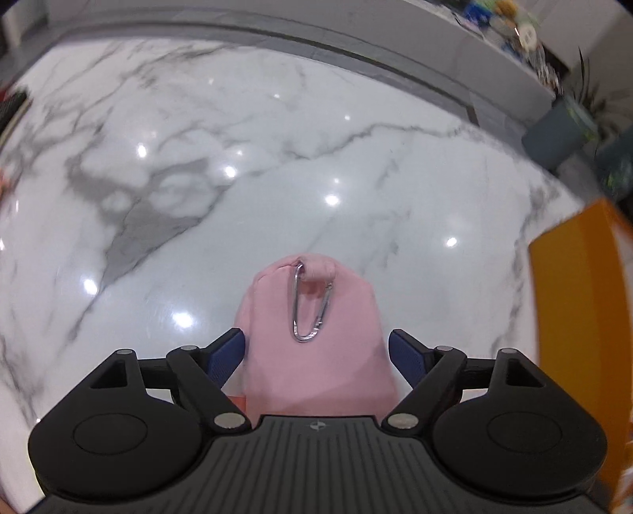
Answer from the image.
1. I want to know how far the white marble table @ (237, 118) is from the silver carabiner @ (310, 312). Answer in a sentence.
Measured in 3D, the distance from the white marble table @ (237, 118) to the silver carabiner @ (310, 312) is 7.2in.
2. how far is it the surface at (325, 125) to the surface at (423, 82)
Answer in a sentence.
Measured in 3D, the distance from the surface at (325, 125) to the surface at (423, 82) is 45.5in.
3. whether the silver carabiner @ (310, 312) is farther from the viewer than the surface at (325, 125)
no
4. depth from camera for the white marble table @ (237, 118)
Answer in a sentence.
The white marble table @ (237, 118) appears at a camera distance of 8.8in.
5. How far from the camera would you say the surface at (443, 138) is? Answer in a sentence.
Measured from the camera, the surface at (443, 138) is 11.1in away.
6. Can you see whether the surface at (327, 325) or the surface at (423, 82) is farther from the camera? Answer in a sentence.
Comparing how far the surface at (327, 325) and the surface at (423, 82) are from the camera, the farther is the surface at (423, 82).
7. farther from camera: the surface at (374, 107) or the surface at (334, 31)? Answer in a sentence.
Depth comparison of the surface at (374, 107) and the surface at (334, 31): the farther is the surface at (334, 31).
